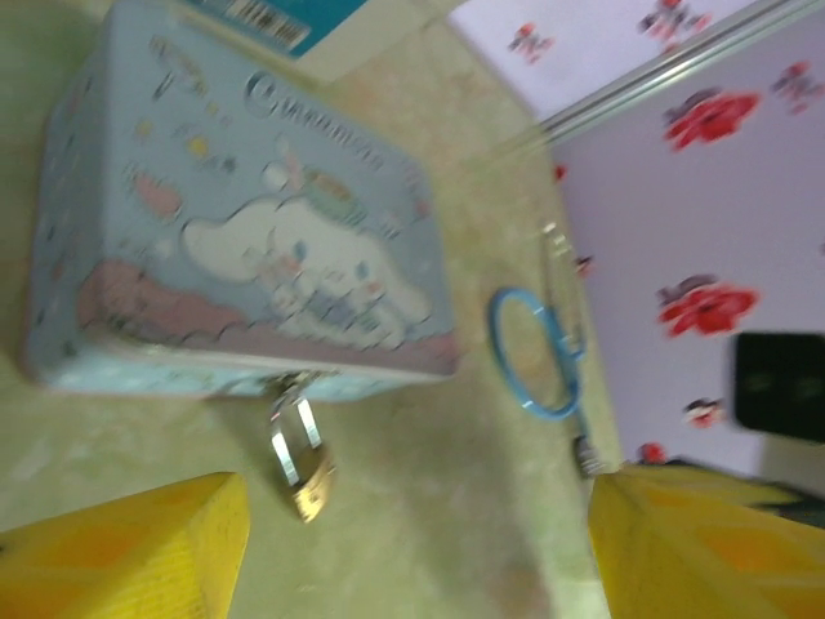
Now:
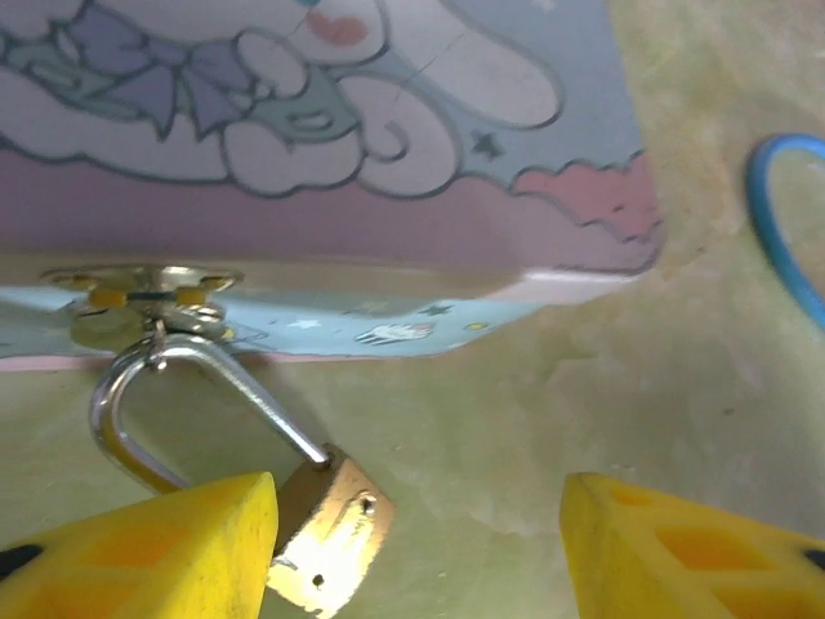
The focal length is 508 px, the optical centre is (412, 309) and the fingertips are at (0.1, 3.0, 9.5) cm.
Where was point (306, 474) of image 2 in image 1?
[308, 451]
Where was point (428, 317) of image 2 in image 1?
[368, 387]
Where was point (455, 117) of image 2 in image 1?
[403, 319]
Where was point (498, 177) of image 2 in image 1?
[413, 341]
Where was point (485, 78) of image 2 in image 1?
[410, 302]
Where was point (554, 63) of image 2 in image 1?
[430, 294]
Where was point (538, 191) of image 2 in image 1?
[424, 345]
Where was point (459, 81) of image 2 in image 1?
[403, 304]
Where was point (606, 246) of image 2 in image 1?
[442, 366]
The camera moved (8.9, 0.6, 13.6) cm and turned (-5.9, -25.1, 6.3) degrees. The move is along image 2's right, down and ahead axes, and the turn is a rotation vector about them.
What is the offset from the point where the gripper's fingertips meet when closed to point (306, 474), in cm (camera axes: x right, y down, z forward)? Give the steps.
In image 1: (308, 451)
Lens distortion: small
Corrected for the turn = (308, 451) rotated by (5.9, 25.1, -6.3) degrees = (547, 395)
Parallax in x = 547 - 306 = 241 px
Pixels from centre = 547 - 412 = 135 px
Depth = (focal length * move right - pixels from centre * move ahead) / parallax = (508 * 8.9 - 135 * 13.6) / 241 = (4521.2 - 1836) / 241 = 2685.2 / 241 = 11.1 cm
Right of the camera = (x - centre x) * depth / focal length = (306 - 412) * 11.1 / 508 = -2.3 cm
Down from the camera = (y - centre y) * depth / focal length = (474 - 309) * 11.1 / 508 = 3.6 cm
Offset = (right, down, depth) - fingertips = (-2.3, 3.6, 11.1) - (0.1, 3.0, 9.5) = (-2.4, 0.6, 1.6) cm
Between the fingers? maybe
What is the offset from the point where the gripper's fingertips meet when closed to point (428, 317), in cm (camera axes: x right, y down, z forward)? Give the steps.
In image 1: (368, 387)
Lens distortion: small
Corrected for the turn = (368, 387) rotated by (5.9, 25.1, -6.3) degrees = (604, 328)
Parallax in x = 604 - 428 = 176 px
Pixels from centre = 604 - 412 = 192 px
Depth = (focal length * move right - pixels from centre * move ahead) / parallax = (508 * 8.9 - 192 * 13.6) / 176 = (4521.2 - 2611.2) / 176 = 1910 / 176 = 10.9 cm
Right of the camera = (x - centre x) * depth / focal length = (428 - 412) * 10.9 / 508 = 0.3 cm
Down from the camera = (y - centre y) * depth / focal length = (317 - 309) * 10.9 / 508 = 0.2 cm
Offset = (right, down, depth) - fingertips = (0.3, 0.2, 10.9) - (0.1, 3.0, 9.5) = (0.2, -2.8, 1.4) cm
Between the fingers? no
